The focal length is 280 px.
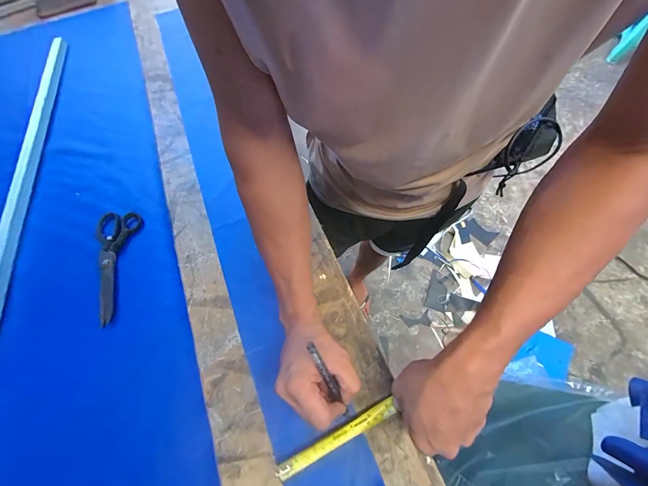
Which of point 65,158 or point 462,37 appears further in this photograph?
point 65,158

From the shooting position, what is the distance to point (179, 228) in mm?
488

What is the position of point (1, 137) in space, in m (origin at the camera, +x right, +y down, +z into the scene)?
(-0.763, -0.249, 0.661)

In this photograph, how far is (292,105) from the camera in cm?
27.7

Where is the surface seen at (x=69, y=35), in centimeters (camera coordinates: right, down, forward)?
(-67.1, -54.5, 73.6)

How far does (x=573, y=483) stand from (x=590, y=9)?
2.879ft

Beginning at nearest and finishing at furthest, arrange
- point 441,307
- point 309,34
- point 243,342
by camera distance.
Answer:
point 309,34 → point 243,342 → point 441,307

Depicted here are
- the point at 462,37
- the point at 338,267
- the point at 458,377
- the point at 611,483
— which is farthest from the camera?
the point at 611,483

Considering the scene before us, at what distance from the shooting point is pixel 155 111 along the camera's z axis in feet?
1.99

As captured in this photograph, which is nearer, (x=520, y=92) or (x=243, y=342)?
(x=520, y=92)

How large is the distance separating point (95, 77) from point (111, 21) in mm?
212

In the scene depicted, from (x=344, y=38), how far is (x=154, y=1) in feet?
3.19

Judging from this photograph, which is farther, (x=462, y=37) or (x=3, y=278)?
(x=3, y=278)

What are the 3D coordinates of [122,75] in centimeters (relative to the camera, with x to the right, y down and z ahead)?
(-57.7, -48.1, 80.2)

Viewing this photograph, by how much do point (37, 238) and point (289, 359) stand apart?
531 millimetres

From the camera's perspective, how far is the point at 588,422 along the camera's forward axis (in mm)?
664

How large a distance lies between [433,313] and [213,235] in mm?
1066

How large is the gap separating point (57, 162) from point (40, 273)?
26.4cm

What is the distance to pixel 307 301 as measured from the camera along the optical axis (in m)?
0.35

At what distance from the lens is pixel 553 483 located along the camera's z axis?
0.64 m

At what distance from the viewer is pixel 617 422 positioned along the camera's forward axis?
598 millimetres

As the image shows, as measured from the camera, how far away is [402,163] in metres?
0.31

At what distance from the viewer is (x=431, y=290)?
127.8cm
